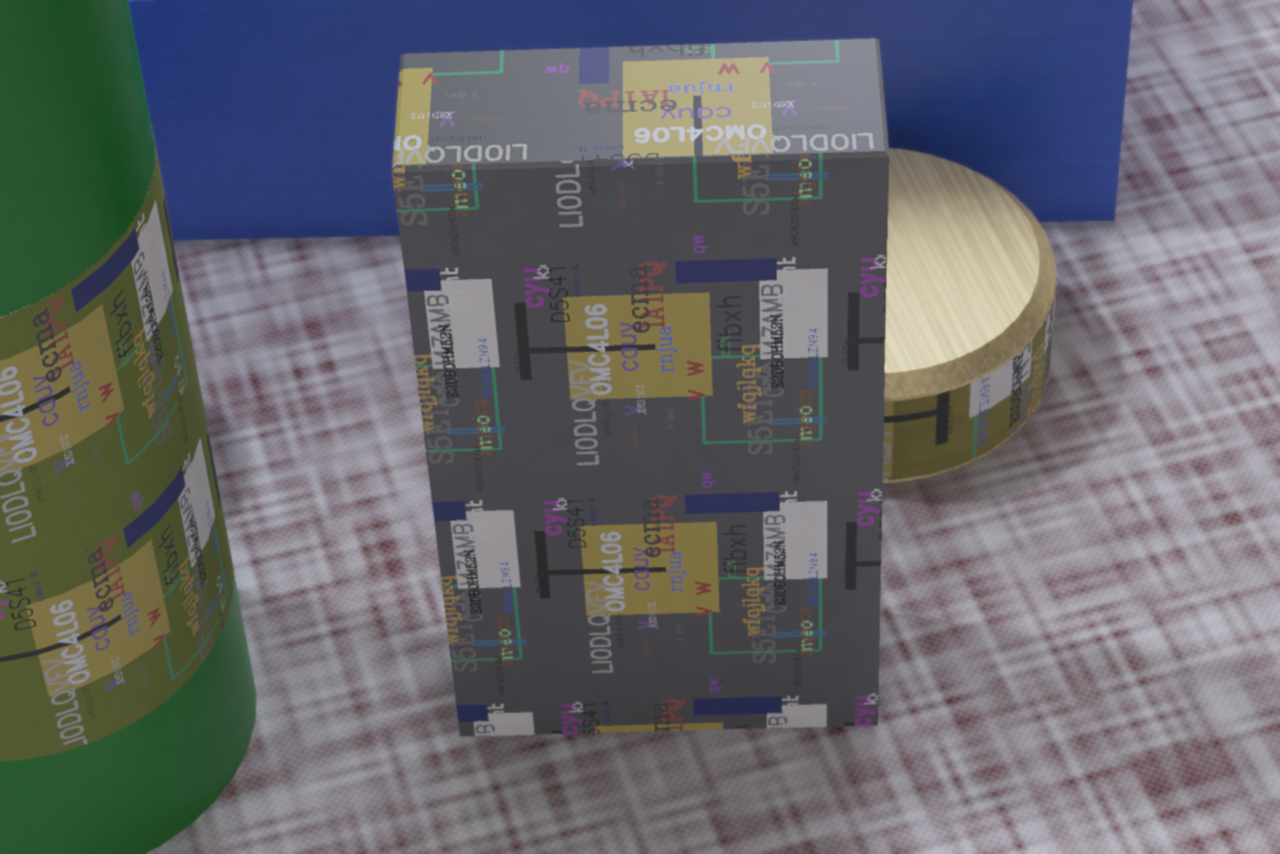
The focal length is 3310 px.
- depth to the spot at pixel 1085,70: 78 cm
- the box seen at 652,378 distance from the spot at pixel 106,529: 11 cm
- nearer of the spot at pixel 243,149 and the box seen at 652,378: the box seen at 652,378
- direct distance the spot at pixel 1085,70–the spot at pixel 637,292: 21 cm
